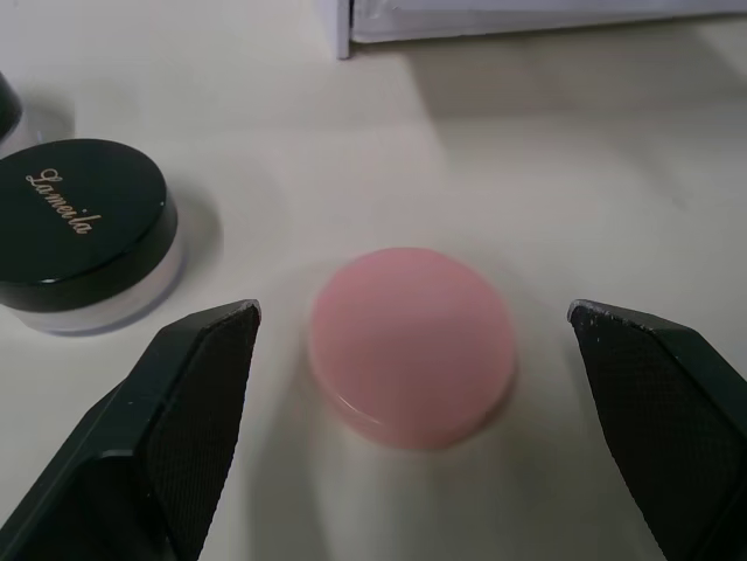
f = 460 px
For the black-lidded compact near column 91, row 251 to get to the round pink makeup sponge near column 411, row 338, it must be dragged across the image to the right.
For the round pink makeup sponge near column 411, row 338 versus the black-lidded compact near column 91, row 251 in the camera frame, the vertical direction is down.
